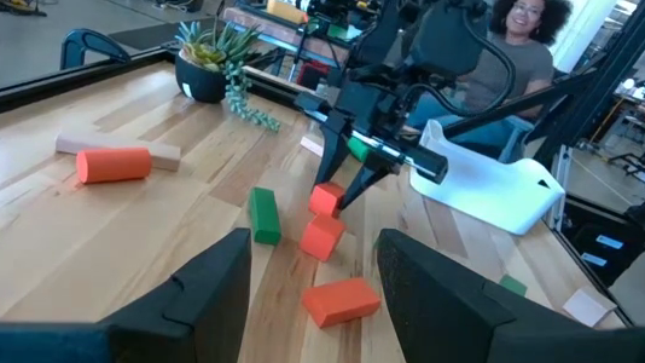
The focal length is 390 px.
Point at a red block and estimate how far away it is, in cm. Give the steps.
Location: (341, 301)
Edges: (336, 282), (346, 319)
Size in pixels = √((346 − 336)² + (319 − 282)²) = 38 px
Physical size ≈ 3.0 cm
Depth = focal length × physical size ÷ size in pixels = 390 × 3.0 ÷ 38 = 30.8 cm
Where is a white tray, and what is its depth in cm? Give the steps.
Location: (492, 189)
Edges: (471, 214), (494, 159)
Size in pixels = √((494 − 471)² + (214 − 159)²) = 60 px
Physical size ≈ 8.8 cm
Depth = focal length × physical size ÷ size in pixels = 390 × 8.8 ÷ 60 = 57.2 cm
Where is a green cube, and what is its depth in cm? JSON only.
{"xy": [266, 226], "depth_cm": 36.6}
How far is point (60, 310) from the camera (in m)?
0.243
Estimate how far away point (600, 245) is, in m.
0.736
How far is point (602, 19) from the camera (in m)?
3.517
